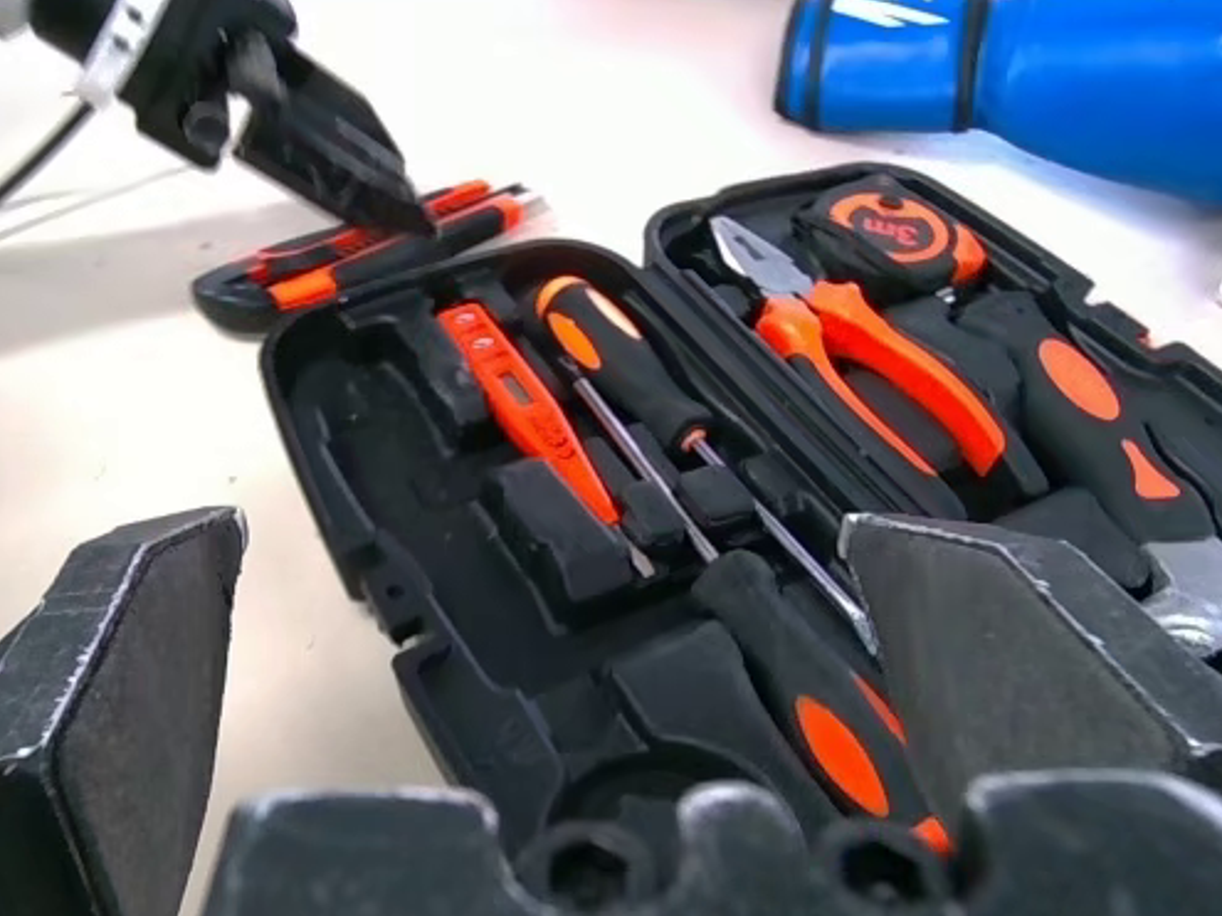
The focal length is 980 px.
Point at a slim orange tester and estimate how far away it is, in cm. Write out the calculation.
Position in the image: (519, 406)
Edges: (504, 434), (556, 400)
Size in pixels = √((556 - 504)² + (434 - 400)²) = 62 px
Physical size ≈ 2.0 cm
Depth = focal length · physical size / size in pixels = 980 · 2.0 / 62 = 31.6 cm
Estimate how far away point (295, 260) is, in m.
0.351
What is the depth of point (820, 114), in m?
0.450
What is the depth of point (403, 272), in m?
0.333
